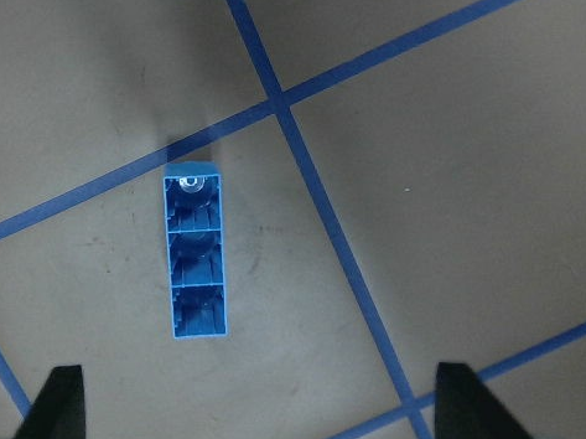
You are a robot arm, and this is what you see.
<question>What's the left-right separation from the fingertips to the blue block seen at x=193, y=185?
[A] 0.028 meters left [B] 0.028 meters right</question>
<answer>[A]</answer>
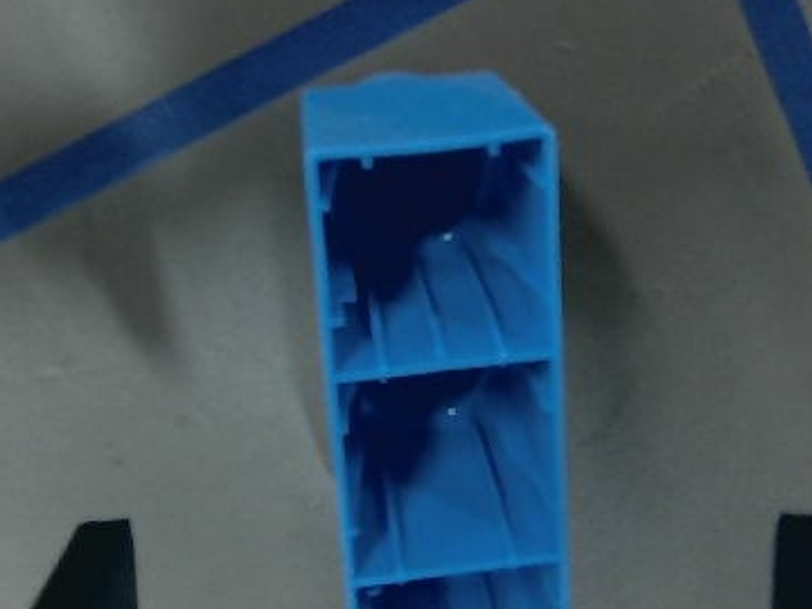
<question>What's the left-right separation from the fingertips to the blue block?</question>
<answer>0.004 meters left</answer>
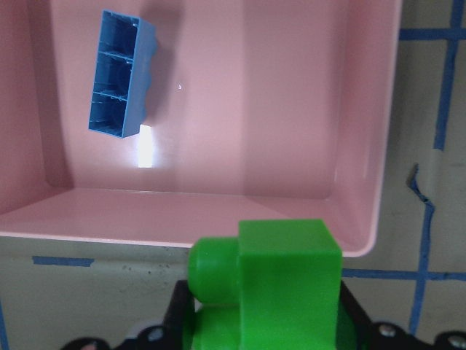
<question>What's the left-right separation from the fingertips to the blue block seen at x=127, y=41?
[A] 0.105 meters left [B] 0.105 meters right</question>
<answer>[A]</answer>
